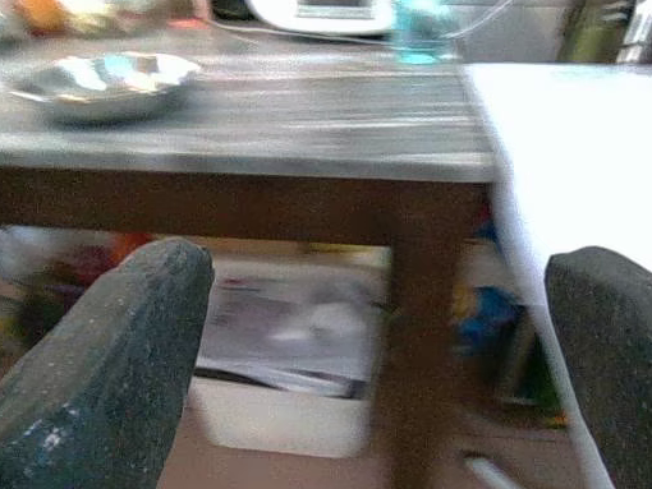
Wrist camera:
Prompt: The surface at (x=238, y=359) or the bowl seen at (x=104, y=82): which one is nearer the camera?
Response: bowl seen at (x=104, y=82)

Prompt: Give the depth of the surface at (x=72, y=374) relative to the camera. In millimeters, please. Roughly is fine.
Response: 61

Prompt: Depth of the surface at (x=237, y=415) from the viewer in millimeters? Roughly is fine.
Response: 928

Prompt: The surface at (x=363, y=291) or the surface at (x=123, y=350), which one's closer?
Response: surface at (x=123, y=350)

